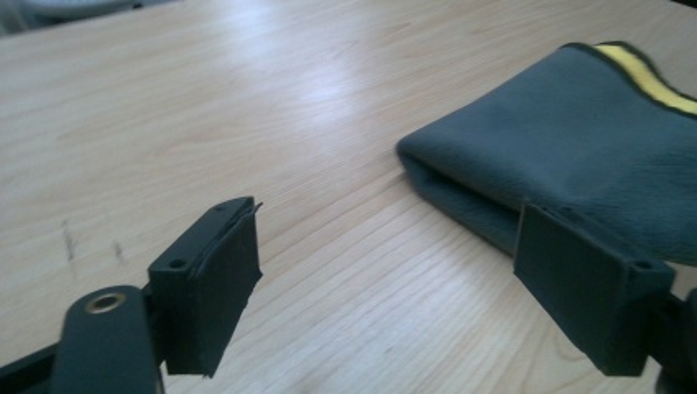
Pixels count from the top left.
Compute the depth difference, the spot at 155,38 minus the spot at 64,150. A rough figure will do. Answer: 4 inches more distance.
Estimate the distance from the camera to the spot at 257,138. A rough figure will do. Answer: Looks like 10 inches.
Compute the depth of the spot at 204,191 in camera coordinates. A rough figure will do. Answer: Its depth is about 8 inches.
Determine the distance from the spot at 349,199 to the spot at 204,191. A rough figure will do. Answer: The distance is about 3 inches.
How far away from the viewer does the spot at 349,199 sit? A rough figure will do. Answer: Estimated at 8 inches.
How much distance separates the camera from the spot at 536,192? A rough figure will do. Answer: Estimated at 7 inches.
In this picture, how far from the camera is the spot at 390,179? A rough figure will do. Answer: Close to 9 inches.
